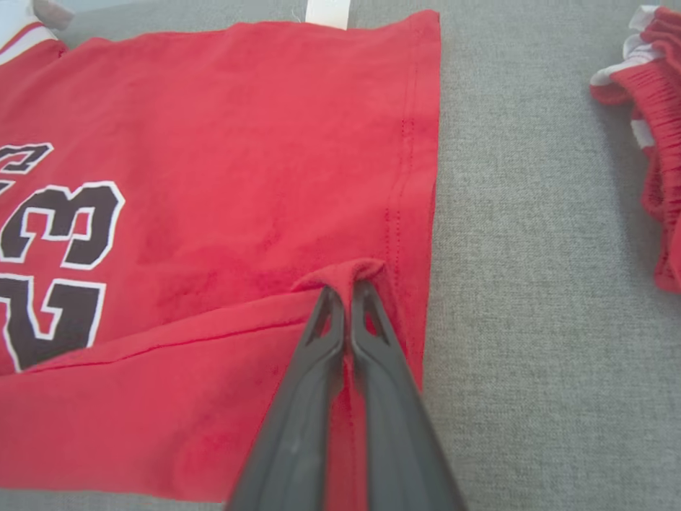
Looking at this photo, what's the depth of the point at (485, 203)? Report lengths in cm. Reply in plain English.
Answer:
The point at (485, 203) has a depth from the camera of 15.9 centimeters.
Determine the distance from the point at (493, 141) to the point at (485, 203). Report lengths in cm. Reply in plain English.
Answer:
A string stretched from the point at (493, 141) to the point at (485, 203) would measure 3.7 centimeters.
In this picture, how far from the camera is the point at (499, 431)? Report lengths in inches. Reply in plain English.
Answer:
The point at (499, 431) sits 4.8 inches from the camera.
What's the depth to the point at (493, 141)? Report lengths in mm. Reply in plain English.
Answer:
The estimated depth of the point at (493, 141) from the camera is 174 millimeters.
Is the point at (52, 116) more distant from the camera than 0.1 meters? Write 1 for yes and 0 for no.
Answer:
1
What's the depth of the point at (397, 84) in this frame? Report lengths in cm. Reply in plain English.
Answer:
The z-distance from the camera to the point at (397, 84) is 19.8 centimeters.
